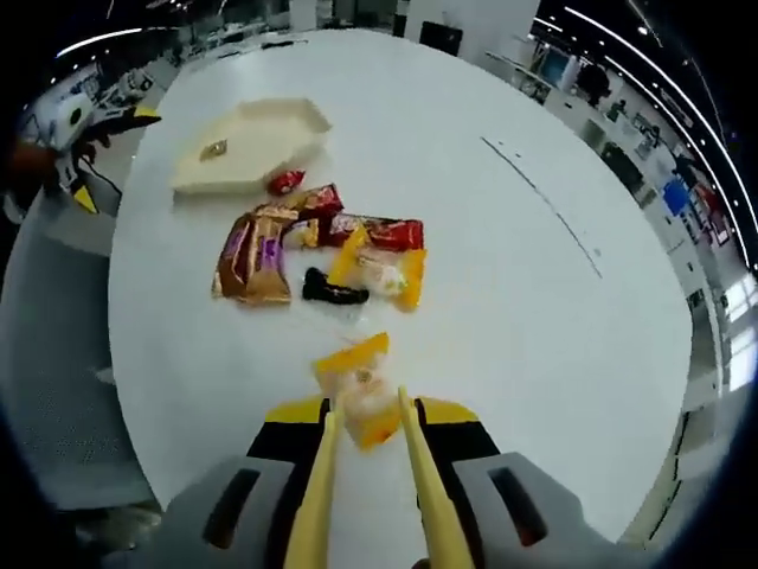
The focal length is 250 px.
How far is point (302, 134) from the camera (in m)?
0.273
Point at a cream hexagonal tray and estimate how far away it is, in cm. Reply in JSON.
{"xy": [272, 135], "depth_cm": 27.2}
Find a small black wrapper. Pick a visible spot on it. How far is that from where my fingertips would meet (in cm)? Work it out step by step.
Where the fingertips would meet: at (394, 391), depth ≈ 12.8 cm
Small black wrapper: at (316, 289), depth ≈ 18.5 cm
Forward = object depth - fingertip depth = 18.5 - 12.8 = 5.7 cm
Right of the fingertips ≈ -5.4 cm
Down from the fingertips ≈ -5.5 cm
Straight-line distance = √(forward² + right² + down²) = √(5.7² + (-5.4)² + (-5.5)²) = 9.6 cm
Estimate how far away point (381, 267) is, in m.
0.183
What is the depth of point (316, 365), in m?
0.168
